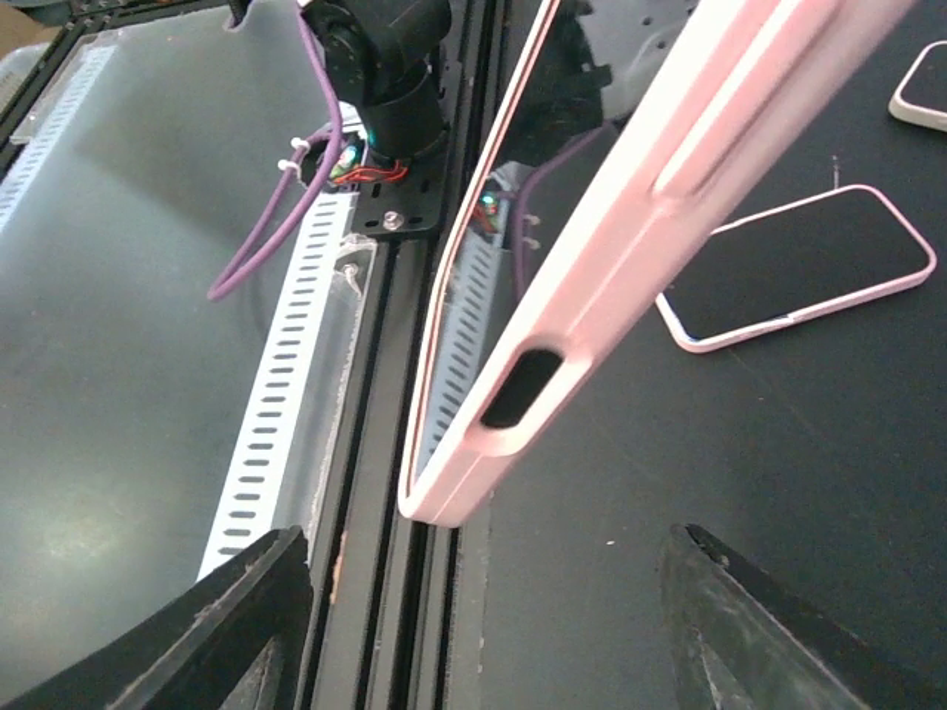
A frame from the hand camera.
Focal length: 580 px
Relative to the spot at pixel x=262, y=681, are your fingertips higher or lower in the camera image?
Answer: The fingertips are higher in the camera image.
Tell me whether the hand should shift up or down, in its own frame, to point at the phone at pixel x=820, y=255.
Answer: In the gripper's own frame, pointing straight at the phone at pixel x=820, y=255 requires the gripper to move down.
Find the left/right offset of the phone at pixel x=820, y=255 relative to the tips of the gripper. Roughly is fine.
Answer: Should be 21 cm to the right.
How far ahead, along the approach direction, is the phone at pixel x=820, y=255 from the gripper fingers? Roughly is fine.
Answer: Roughly 28 cm ahead of the tips.
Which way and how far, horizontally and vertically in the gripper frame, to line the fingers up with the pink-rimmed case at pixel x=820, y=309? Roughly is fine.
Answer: The gripper should go 20 cm to the right and 5 cm down.
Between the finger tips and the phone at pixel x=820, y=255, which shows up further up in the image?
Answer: In the image, the phone at pixel x=820, y=255 appears further up.
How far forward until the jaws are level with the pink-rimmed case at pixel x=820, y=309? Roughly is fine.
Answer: Approx. 24 cm.
